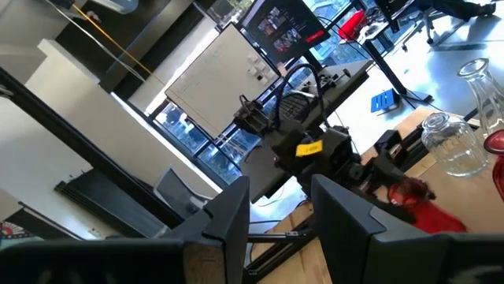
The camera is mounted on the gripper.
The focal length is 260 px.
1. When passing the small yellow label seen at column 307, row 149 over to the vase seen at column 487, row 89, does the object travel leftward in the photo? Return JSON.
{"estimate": "no"}
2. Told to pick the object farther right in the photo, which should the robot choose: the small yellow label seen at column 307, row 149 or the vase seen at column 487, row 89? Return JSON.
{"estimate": "the vase"}
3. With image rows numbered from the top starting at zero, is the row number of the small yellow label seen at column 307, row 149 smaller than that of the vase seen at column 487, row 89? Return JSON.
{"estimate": "no"}
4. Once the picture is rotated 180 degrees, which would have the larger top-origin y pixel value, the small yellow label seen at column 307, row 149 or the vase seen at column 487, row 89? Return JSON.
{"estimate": "the vase"}
